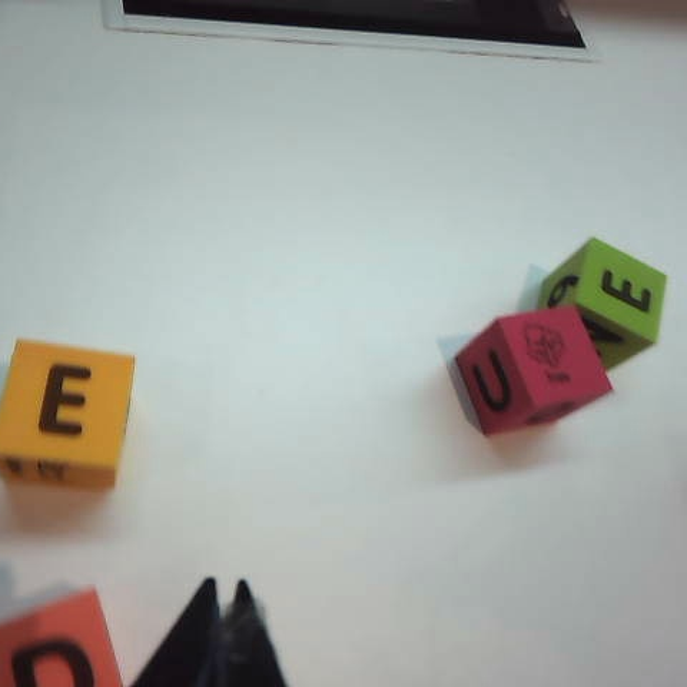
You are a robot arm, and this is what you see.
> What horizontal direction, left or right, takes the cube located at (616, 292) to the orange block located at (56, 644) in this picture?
left
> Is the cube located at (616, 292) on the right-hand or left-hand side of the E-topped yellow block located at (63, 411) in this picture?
right
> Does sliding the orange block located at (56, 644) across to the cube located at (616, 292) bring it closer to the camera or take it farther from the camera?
farther
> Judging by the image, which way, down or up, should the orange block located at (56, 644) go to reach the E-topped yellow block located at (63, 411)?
up
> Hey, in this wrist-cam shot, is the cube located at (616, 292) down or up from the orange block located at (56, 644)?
up
